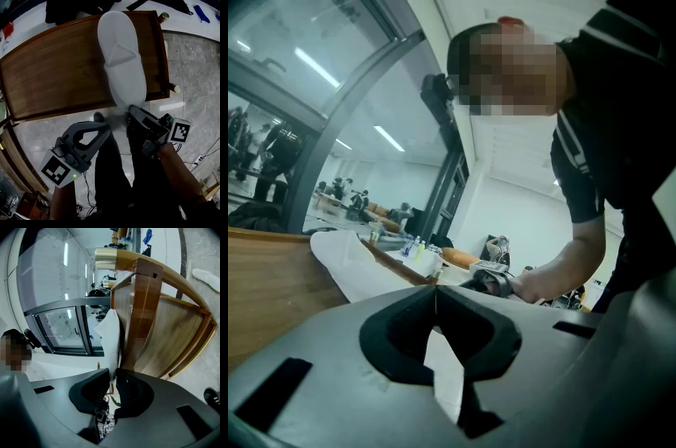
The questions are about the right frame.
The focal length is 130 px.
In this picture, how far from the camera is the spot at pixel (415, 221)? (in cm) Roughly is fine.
approx. 200 centimetres
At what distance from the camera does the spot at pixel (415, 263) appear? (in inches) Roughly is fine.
approx. 48 inches
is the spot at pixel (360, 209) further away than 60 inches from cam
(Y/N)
N
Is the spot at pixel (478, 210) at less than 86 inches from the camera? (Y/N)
N
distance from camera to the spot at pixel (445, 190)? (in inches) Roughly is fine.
approx. 81 inches
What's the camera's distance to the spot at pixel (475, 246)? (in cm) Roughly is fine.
approx. 351 centimetres
